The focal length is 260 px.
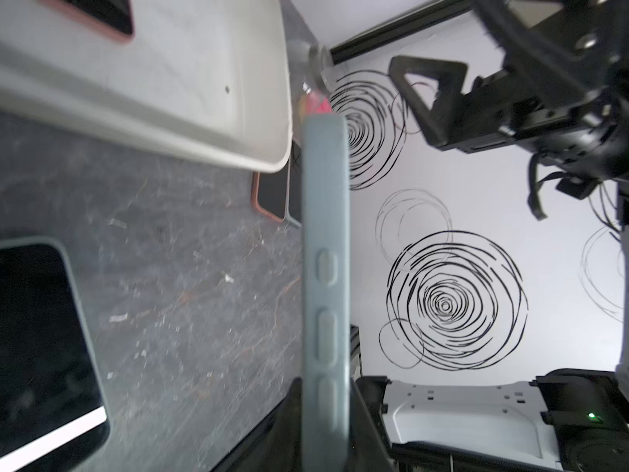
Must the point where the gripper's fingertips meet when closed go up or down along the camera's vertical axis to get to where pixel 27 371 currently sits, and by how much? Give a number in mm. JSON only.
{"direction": "down", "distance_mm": 28}

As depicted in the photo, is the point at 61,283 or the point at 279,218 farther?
the point at 279,218

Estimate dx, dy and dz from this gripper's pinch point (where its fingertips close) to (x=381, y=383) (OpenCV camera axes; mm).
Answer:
(101, 164, 311)

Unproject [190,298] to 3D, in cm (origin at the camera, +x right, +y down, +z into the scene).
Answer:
(-13.0, 6.2, 28.0)

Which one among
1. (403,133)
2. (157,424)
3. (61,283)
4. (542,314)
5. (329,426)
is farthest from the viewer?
(403,133)

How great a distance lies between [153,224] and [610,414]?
0.518m

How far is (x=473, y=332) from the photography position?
60.9cm

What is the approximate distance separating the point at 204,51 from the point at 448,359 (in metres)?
0.740

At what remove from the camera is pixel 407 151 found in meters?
0.682

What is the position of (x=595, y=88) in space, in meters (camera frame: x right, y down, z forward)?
(0.145, -0.071, 0.133)

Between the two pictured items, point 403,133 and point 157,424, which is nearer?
point 157,424

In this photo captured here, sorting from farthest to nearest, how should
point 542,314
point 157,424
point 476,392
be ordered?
point 542,314
point 476,392
point 157,424

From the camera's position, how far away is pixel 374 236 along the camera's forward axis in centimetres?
71.4

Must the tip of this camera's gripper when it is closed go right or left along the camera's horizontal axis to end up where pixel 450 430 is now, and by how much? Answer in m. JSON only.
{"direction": "right", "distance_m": 0.178}

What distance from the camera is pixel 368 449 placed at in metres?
0.060

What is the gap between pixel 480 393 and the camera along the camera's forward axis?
1.144 ft

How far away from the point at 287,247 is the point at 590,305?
0.623 m

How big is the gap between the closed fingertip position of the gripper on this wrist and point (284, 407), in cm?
2.3

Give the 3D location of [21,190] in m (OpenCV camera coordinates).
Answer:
(-0.194, -0.028, 0.180)

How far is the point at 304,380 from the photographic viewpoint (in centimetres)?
6.1

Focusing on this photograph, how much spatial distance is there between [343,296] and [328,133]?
36 millimetres

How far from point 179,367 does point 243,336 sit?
9.2 centimetres

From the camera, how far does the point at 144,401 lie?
0.232 m

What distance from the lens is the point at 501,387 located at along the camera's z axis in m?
0.348

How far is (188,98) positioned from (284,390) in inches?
15.55

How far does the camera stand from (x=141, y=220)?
246mm

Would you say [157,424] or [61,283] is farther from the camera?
[157,424]
